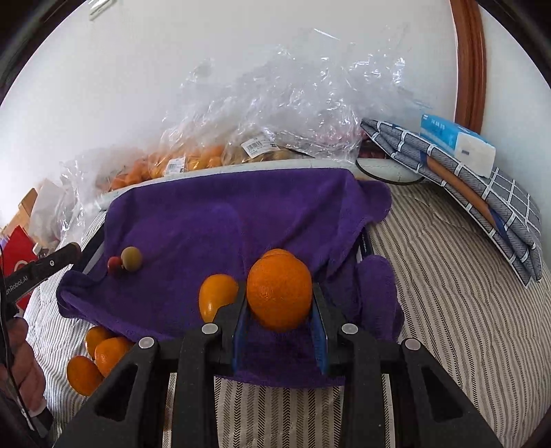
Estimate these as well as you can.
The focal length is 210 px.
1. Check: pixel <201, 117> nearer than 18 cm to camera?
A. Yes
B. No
B.
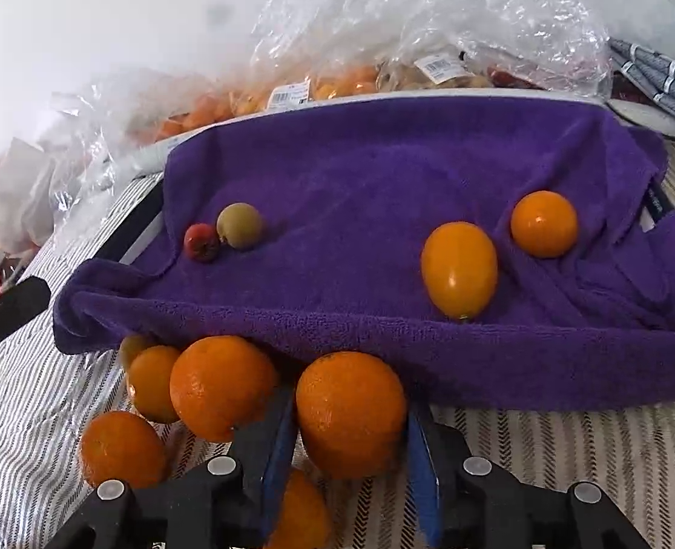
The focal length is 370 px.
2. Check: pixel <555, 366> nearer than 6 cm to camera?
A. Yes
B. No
B.
